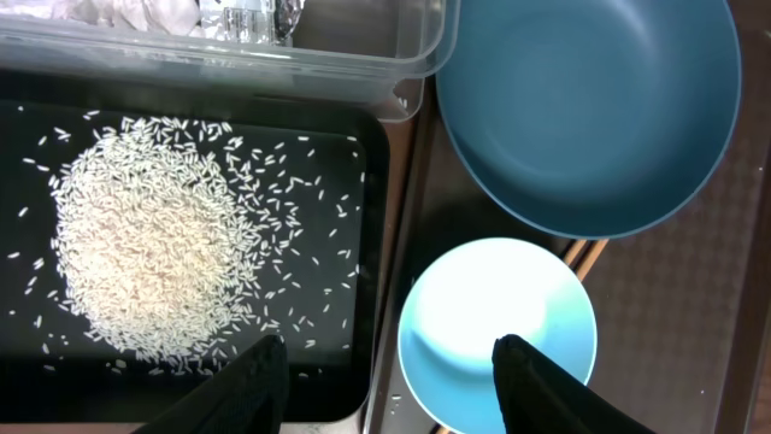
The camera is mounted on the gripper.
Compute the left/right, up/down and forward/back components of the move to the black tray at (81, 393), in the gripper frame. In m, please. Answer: 0.187 m left, then 0.128 m down, then 0.094 m forward
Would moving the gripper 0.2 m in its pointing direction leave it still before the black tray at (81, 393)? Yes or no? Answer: no
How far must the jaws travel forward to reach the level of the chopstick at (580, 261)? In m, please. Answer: 0.178 m
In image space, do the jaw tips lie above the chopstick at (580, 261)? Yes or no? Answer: no
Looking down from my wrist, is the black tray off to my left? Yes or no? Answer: yes
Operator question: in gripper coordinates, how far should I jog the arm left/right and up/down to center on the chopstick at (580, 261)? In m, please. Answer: 0.144 m right, then 0.085 m down
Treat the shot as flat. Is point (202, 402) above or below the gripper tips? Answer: below
